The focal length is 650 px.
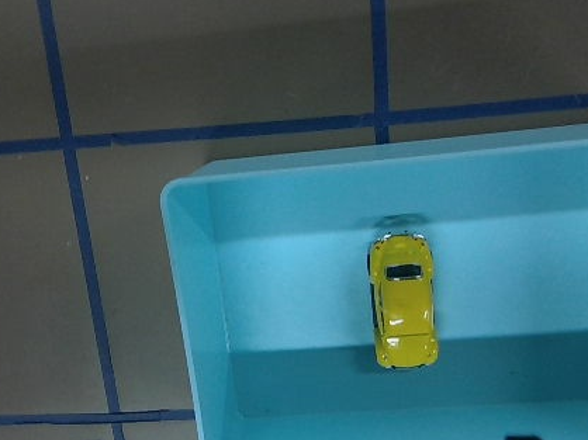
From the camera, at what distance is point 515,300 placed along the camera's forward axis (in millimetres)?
517

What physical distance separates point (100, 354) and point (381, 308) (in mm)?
241

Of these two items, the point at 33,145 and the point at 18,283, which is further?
the point at 18,283

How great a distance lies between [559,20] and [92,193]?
0.363 m

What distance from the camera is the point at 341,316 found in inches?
20.72

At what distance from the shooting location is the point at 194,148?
49.5 centimetres

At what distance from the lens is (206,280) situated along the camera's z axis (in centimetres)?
47.9

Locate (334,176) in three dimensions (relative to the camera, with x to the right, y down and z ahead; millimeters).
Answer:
(30, -33, 494)

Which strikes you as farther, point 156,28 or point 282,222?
point 282,222

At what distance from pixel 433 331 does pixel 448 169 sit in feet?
0.401

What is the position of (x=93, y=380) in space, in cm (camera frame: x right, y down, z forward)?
(-17.2, 13.8, 55.3)

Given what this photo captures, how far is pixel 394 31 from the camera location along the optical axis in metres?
0.467

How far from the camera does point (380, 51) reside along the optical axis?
1.544 ft

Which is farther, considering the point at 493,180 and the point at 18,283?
the point at 18,283

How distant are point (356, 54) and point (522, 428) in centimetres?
31.4

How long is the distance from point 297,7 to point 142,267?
0.234 metres

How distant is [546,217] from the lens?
1.633 feet

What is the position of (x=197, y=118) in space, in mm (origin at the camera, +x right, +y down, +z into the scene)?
(-72, -76, 488)

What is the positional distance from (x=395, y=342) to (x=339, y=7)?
248 mm

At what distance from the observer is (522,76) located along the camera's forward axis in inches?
18.58

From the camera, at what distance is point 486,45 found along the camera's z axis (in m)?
0.467

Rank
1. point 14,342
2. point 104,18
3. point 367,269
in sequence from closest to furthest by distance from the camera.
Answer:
point 104,18, point 367,269, point 14,342

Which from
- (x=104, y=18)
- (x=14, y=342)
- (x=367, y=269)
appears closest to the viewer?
(x=104, y=18)
